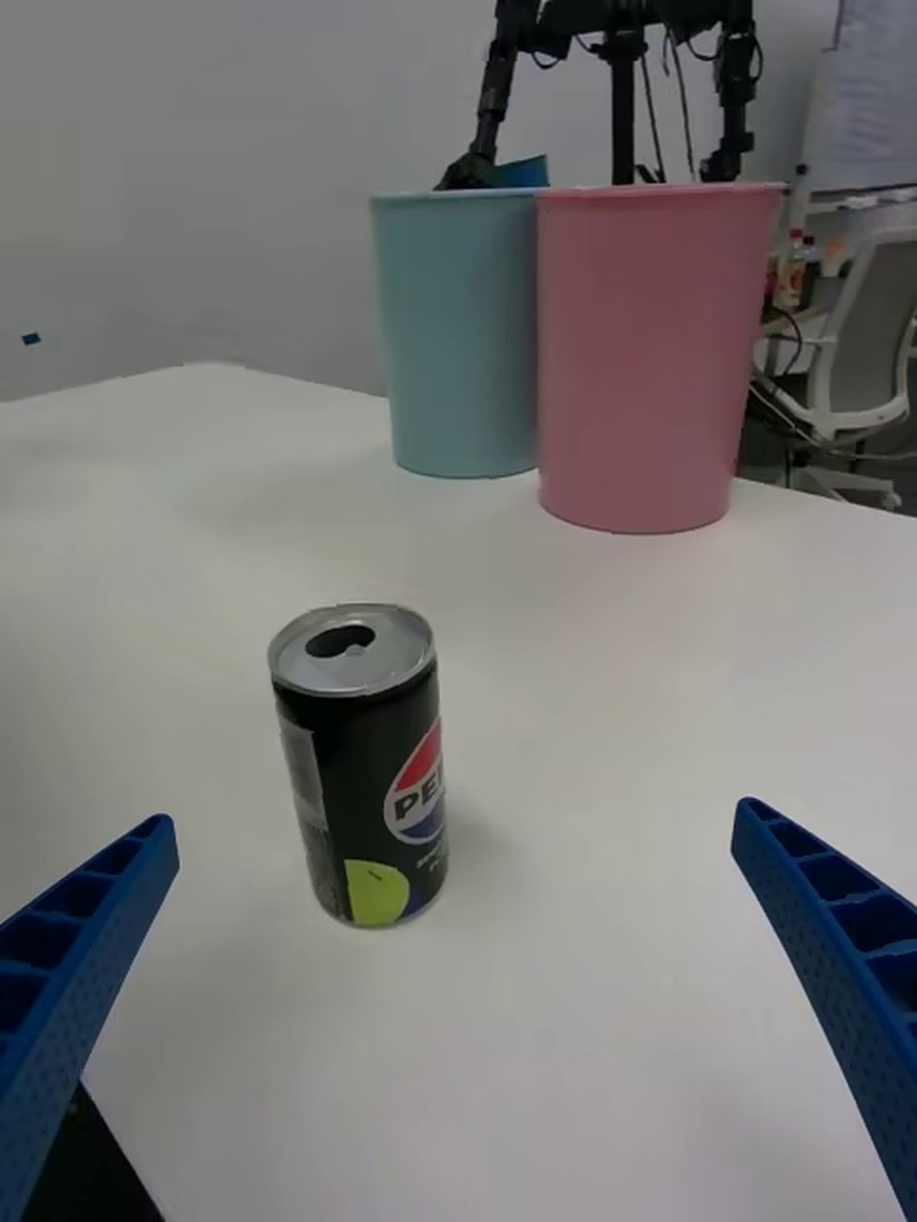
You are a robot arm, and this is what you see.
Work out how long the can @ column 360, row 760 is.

It's about 11 centimeters long.

